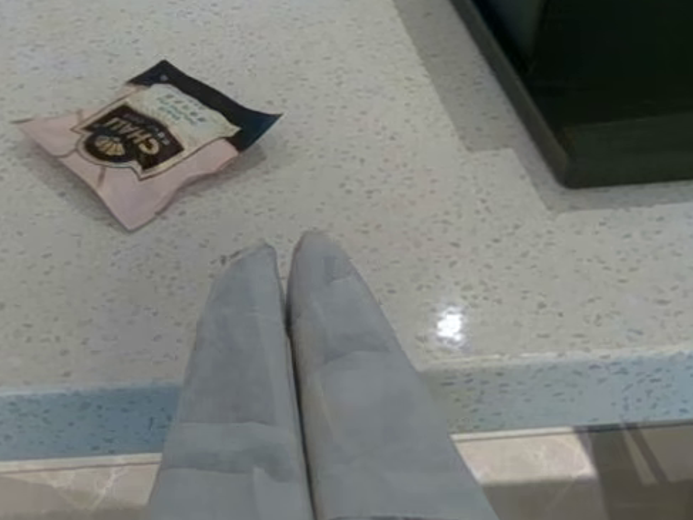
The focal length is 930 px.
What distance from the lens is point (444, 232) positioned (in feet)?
1.230

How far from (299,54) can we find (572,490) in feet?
3.401

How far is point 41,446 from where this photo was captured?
30.3cm

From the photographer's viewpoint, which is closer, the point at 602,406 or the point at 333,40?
the point at 602,406

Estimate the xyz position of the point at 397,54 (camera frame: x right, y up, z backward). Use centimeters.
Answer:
(2.3, 10.2, -48.0)

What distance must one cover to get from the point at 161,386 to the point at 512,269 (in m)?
0.143

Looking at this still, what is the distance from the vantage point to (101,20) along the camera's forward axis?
0.487 metres

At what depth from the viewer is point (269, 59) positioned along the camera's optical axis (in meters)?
0.469

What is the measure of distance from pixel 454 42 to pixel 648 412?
0.746ft

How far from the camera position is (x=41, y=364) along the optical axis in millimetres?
299

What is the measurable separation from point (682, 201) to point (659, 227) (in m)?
0.022

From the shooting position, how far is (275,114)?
0.416m

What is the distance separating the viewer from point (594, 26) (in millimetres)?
430

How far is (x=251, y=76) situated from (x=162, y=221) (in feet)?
0.398

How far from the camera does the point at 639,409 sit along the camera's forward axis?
1.133 ft

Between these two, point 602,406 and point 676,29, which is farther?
point 676,29

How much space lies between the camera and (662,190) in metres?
0.409

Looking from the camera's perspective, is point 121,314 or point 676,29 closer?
point 121,314

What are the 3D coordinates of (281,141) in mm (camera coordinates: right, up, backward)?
(-30, 52, -415)

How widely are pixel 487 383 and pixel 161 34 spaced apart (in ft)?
0.869

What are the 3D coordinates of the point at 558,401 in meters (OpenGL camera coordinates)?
(0.072, -0.049, -0.334)
